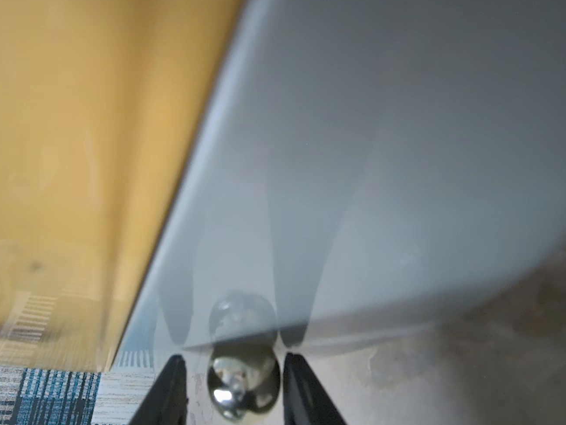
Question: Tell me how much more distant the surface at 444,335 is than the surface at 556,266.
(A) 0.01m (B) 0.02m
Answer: (B) 0.02m

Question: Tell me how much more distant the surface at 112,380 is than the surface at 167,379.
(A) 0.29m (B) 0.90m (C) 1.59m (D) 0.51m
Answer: (D) 0.51m

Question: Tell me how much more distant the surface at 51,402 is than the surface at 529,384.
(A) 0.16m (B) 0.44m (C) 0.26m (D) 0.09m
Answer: (B) 0.44m

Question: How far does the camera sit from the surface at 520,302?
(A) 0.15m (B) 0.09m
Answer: (B) 0.09m

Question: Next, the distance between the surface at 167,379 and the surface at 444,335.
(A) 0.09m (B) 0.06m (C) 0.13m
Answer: (A) 0.09m

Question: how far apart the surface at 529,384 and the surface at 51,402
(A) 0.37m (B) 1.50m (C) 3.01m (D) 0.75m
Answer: (D) 0.75m

